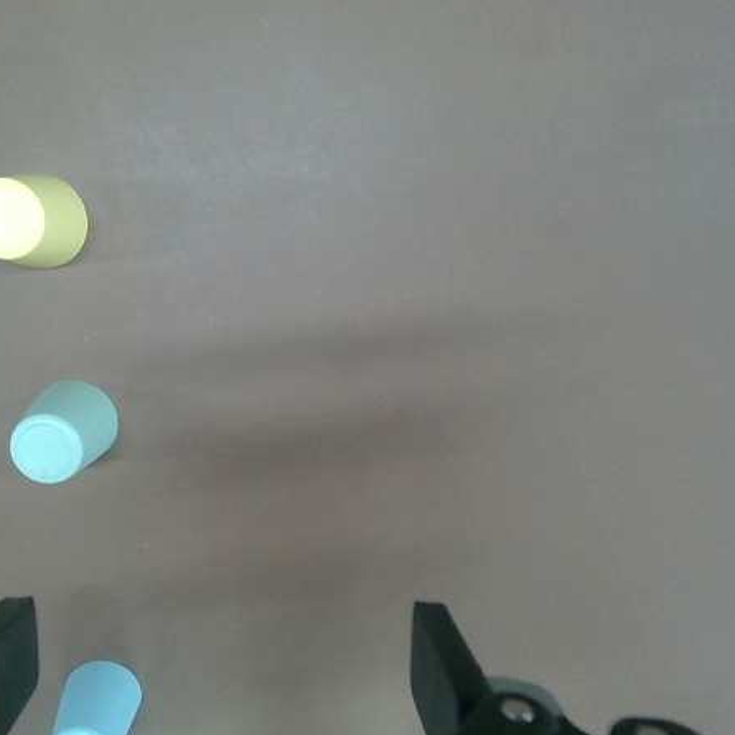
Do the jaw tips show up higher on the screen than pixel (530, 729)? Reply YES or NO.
YES.
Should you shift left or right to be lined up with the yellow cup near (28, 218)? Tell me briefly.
Left, that's it.
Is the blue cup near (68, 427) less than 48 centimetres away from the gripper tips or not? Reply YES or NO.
YES
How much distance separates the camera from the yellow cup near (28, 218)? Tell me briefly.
44.9 centimetres or so.
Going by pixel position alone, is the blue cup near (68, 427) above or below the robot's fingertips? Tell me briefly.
The blue cup near (68, 427) appears above the robot's fingertips in the photo.
